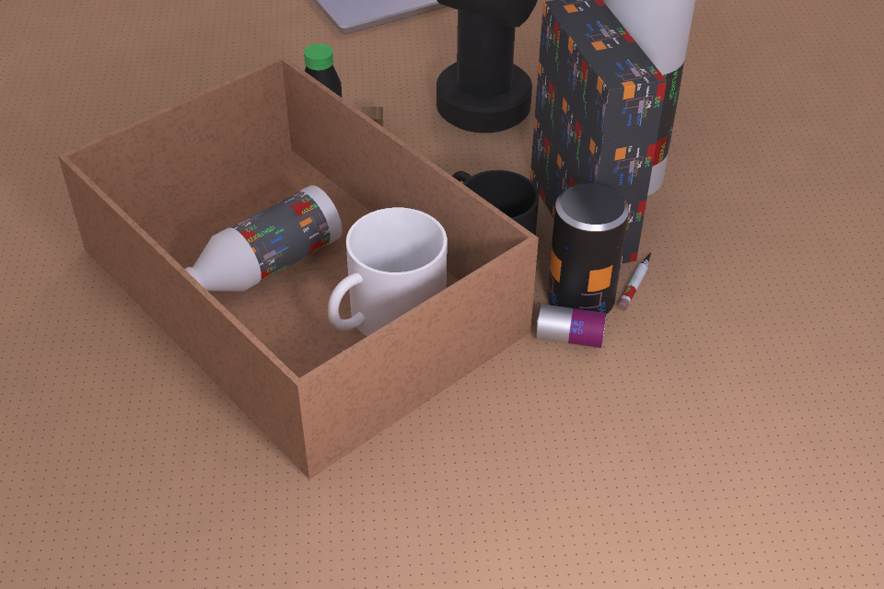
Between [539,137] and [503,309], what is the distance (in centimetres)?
24.6

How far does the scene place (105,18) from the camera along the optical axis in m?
1.488

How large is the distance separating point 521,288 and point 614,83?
198mm

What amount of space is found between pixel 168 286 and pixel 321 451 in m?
0.206

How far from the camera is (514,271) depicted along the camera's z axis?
1.013 meters

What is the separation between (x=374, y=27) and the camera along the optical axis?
147.7cm

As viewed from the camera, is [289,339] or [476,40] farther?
[476,40]

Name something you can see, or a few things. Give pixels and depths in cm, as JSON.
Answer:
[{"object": "battery", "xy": [571, 326], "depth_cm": 106.1}, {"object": "mug", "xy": [389, 252], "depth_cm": 111.5}]

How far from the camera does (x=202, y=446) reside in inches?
39.15

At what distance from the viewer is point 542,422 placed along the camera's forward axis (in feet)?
3.331

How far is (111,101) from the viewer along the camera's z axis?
4.453 feet

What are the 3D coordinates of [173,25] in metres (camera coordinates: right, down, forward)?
(-0.343, -0.345, 1.477)

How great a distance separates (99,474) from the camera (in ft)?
3.192

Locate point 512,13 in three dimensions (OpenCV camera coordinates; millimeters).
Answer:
(74, -296, 1214)

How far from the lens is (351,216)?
1207 millimetres

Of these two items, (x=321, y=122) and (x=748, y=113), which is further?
(x=748, y=113)

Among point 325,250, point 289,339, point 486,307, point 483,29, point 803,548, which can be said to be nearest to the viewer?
point 803,548

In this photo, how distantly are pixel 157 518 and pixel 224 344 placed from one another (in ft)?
0.500
